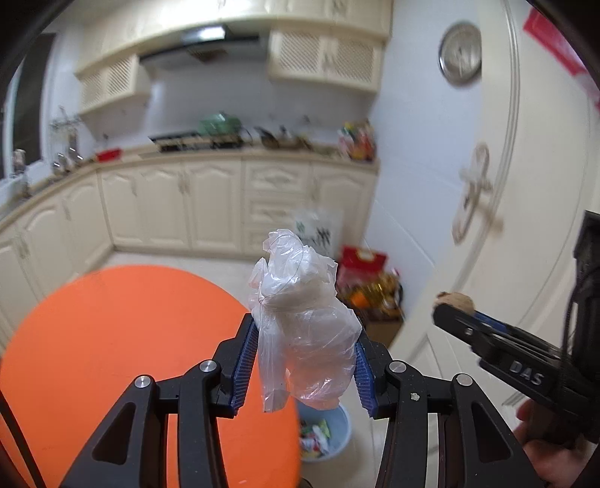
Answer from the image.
- I want to know how far the surface at (372, 267) is from the surface at (276, 111).
- 4.6 ft
- What is the depth value of the surface at (264, 192)?
- 4.8 ft
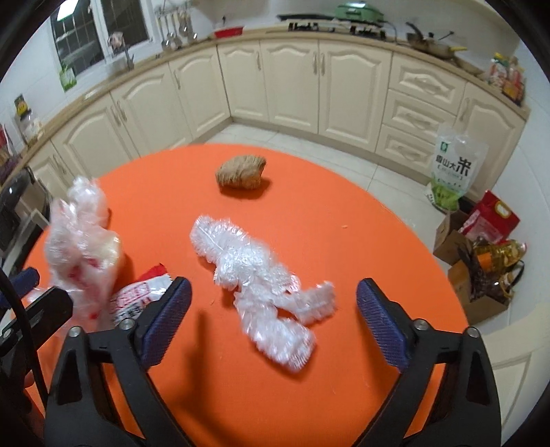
- I want to know how far the surface at (391, 175) is from the surface at (319, 332).
- 4.4 ft
- What is the depth value of the surface at (435, 121)?
- 2.5 ft
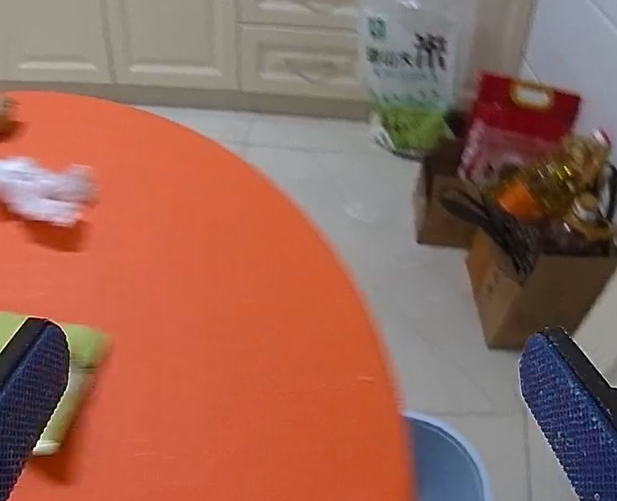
- I want to know how far the surface at (279, 224) is from the surface at (112, 482).
- 0.6 ft
- What is the depth value of the surface at (198, 99)?
- 5.6 ft
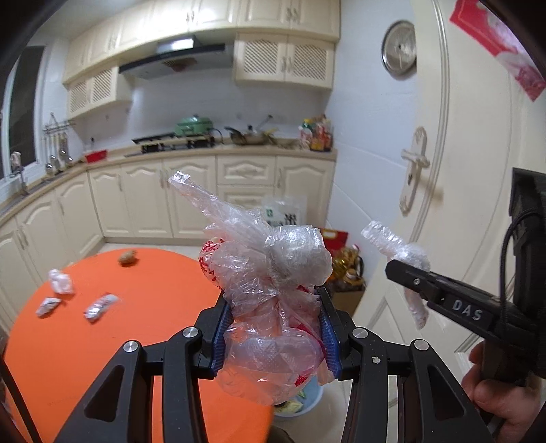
- I want to know how far the surface at (323, 141) is from the surface at (97, 183).
- 6.1 ft
- What is the depth value of the surface at (333, 96)?
- 4.6 ft
